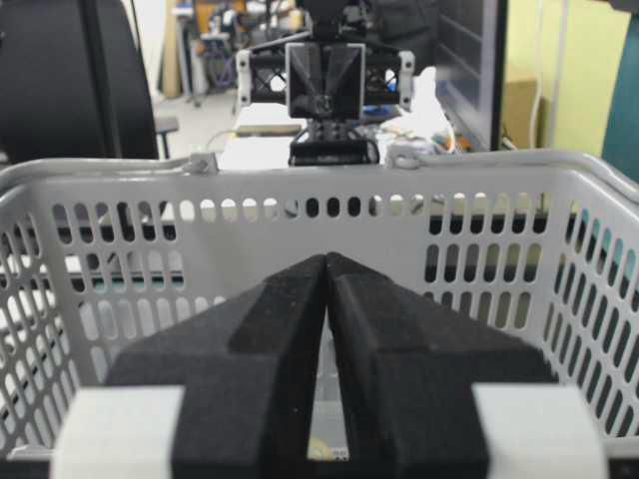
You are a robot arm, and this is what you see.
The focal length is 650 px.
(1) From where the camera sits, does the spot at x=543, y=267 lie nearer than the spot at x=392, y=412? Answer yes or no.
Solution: no
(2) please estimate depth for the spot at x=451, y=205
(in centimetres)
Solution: 40.9 cm
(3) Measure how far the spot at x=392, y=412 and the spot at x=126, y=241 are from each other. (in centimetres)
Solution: 36.7 cm
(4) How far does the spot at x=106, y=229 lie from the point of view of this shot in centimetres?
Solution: 39.2 cm
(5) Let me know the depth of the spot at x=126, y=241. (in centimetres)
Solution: 41.9 cm
